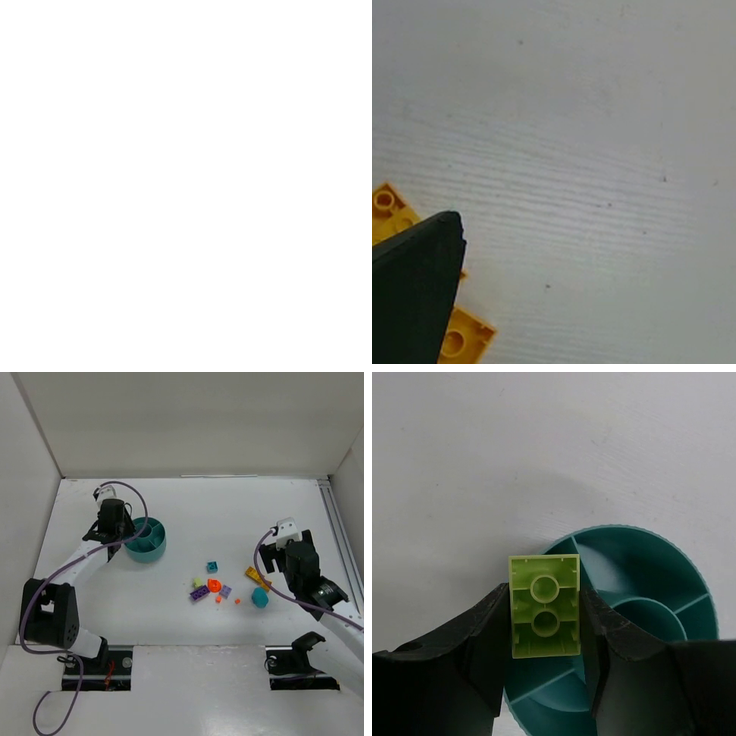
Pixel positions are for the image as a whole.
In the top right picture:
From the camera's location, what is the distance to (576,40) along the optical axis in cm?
35.5

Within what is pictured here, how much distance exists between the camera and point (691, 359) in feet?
1.086

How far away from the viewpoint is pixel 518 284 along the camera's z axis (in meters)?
0.316

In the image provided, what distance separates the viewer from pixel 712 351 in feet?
1.099

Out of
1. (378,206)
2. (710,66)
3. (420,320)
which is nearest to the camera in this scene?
(420,320)

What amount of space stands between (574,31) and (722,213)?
0.500ft

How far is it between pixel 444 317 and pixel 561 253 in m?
0.186

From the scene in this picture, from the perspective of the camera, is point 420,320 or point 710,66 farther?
point 710,66

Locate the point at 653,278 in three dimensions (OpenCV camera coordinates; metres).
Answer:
(0.060, 0.058, 0.336)

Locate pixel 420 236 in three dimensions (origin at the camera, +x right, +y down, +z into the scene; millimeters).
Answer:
(-29, 12, 128)

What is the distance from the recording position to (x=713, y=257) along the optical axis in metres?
0.348

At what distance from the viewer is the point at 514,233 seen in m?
0.322

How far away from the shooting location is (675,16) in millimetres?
378

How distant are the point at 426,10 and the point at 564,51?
84 millimetres

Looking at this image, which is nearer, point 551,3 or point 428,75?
point 428,75

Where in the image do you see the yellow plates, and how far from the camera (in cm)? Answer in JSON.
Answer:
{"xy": [374, 215], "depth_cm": 29.1}

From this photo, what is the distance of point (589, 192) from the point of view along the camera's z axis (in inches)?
13.25

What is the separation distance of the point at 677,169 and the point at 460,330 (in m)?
0.162
